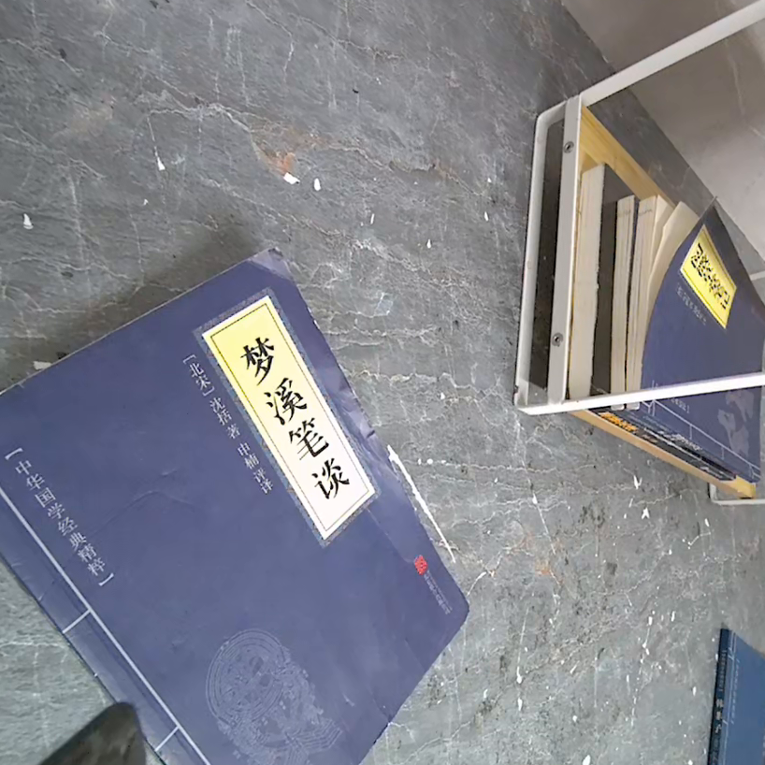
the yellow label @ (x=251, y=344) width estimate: 3.0cm
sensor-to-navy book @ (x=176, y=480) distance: 22.7cm
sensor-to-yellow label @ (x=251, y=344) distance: 25.0cm
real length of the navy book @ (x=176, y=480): 18.5cm
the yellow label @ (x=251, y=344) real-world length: 9.4cm
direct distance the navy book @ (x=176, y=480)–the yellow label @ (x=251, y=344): 5.6cm
